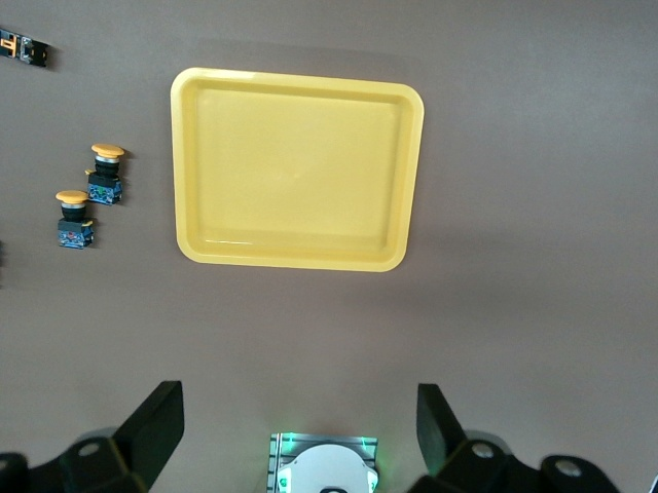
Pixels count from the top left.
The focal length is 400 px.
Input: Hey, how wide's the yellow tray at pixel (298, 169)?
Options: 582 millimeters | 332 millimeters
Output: 332 millimeters
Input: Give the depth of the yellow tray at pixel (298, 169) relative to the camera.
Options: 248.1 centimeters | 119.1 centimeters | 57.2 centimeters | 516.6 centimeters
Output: 57.2 centimeters
